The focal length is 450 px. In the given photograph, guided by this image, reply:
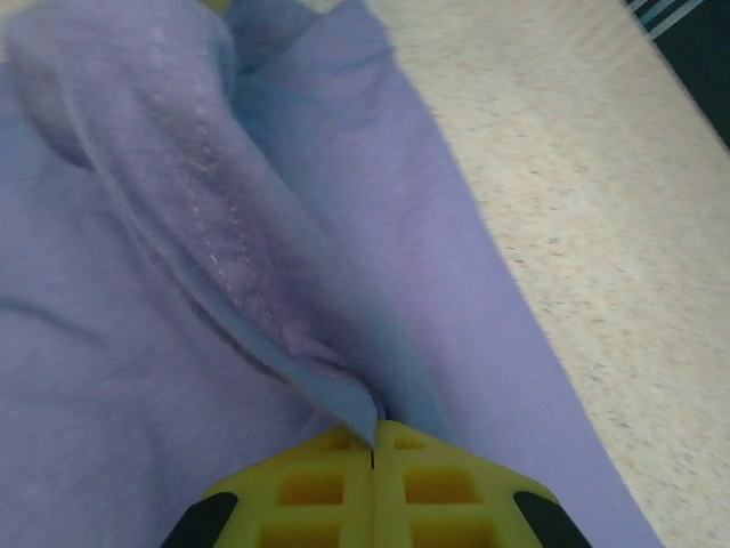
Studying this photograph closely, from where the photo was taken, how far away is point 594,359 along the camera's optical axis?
0.841ft

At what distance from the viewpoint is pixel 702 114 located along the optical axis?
18.59 inches

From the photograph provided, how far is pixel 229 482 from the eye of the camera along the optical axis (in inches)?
2.64

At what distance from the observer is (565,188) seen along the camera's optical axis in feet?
0.991

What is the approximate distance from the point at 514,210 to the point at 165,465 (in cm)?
22.3

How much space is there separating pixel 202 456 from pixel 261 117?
0.133 m

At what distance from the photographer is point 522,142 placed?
29.7cm

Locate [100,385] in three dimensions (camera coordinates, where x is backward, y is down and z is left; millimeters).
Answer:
(-138, 33, 83)

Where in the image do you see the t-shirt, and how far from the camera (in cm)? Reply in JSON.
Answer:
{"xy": [137, 377], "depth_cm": 14.2}

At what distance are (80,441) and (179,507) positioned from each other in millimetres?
36

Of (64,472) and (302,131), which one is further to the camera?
(302,131)

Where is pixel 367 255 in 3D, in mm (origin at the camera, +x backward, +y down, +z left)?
(-187, -10, 0)

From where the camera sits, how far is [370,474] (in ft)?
0.225

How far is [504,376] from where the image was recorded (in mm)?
203

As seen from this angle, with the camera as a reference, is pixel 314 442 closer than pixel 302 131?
Yes

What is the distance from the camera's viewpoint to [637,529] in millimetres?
215

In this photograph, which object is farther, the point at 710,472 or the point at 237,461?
the point at 710,472

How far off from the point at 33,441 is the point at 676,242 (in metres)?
0.417
